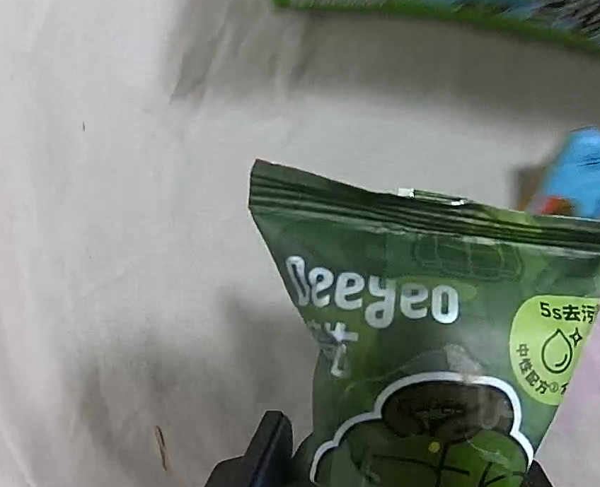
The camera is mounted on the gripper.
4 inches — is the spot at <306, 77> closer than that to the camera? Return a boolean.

False

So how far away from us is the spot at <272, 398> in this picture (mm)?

167 millimetres.

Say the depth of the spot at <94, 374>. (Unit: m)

0.177 metres.

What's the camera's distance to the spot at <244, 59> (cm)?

17.8 centimetres.

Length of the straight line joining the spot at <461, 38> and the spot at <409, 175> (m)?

0.070 metres.

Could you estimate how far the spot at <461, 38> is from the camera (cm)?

16.6 centimetres.

